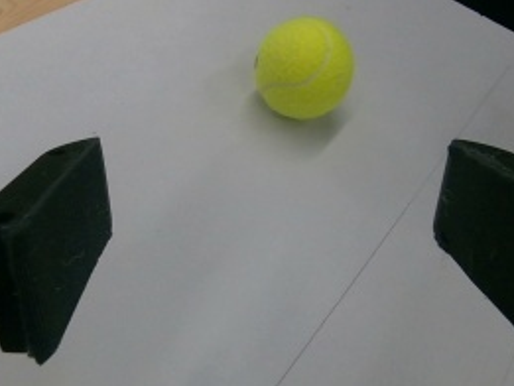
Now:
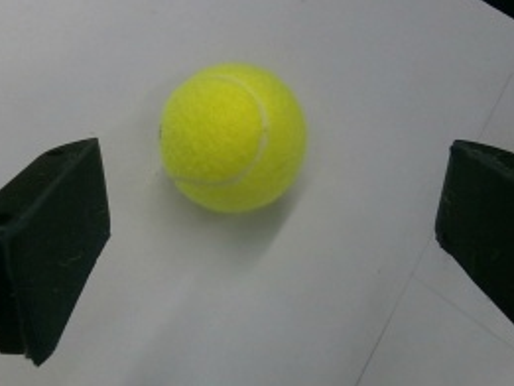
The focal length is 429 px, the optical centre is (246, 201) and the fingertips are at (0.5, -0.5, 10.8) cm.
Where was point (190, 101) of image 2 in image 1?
[280, 33]
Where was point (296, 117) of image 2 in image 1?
[348, 49]
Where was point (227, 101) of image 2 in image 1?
[305, 30]
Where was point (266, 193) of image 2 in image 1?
[327, 96]
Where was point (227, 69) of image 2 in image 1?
[304, 18]
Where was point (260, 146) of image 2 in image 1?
[326, 59]
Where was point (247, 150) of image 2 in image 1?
[317, 60]
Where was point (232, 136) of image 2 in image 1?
[308, 51]
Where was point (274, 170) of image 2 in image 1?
[333, 78]
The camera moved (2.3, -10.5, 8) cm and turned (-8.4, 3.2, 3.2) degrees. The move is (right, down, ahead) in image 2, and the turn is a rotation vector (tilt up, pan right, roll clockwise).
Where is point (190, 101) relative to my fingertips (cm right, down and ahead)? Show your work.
Match in image 1: (280, 33)
Lens distortion: small
With the camera's turn undone = (280, 33) rotated by (8.4, -3.2, -3.2) degrees = (246, -45)
Shift in y = -45 - 101 = -146 px
Pixels from centre = -45 - 201 = -246 px
Depth = (focal length · move down - pixels from centre · move ahead) / shift = (429 · (-10.5) - (-246) · 8) / (-146) = (-4504.5 - (-1968)) / (-146) = -2536.5 / (-146) = 17.4 cm
Right of the camera = (x - centre x) · depth / focal length = (190 - 246) · 17.4 / 429 = -2.3 cm
Down from the camera = (y - centre y) · depth / focal length = (101 - 201) · 17.4 / 429 = -4.1 cm
From the fingertips = (right, down, depth) - fingertips = (-2.3, -4.1, 17.4) - (0.5, -0.5, 10.8) = (-2.8, -3.6, 6.6) cm
Between the fingers? no
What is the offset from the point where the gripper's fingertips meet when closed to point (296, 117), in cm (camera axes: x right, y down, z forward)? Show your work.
Match in image 1: (348, 49)
Lens distortion: small
With the camera's turn undone = (348, 49) rotated by (8.4, -3.2, -3.2) degrees = (318, -29)
Shift in y = -29 - 117 = -146 px
Pixels from centre = -29 - 201 = -230 px
Depth = (focal length · move down - pixels from centre · move ahead) / shift = (429 · (-10.5) - (-230) · 8) / (-146) = (-4504.5 - (-1840)) / (-146) = -2664.5 / (-146) = 18.2 cm
Right of the camera = (x - centre x) · depth / focal length = (296 - 246) · 18.2 / 429 = 2.1 cm
Down from the camera = (y - centre y) · depth / focal length = (117 - 201) · 18.2 / 429 = -3.6 cm
From the fingertips = (right, down, depth) - fingertips = (2.1, -3.6, 18.2) - (0.5, -0.5, 10.8) = (1.6, -3.1, 7.4) cm
Between the fingers? no
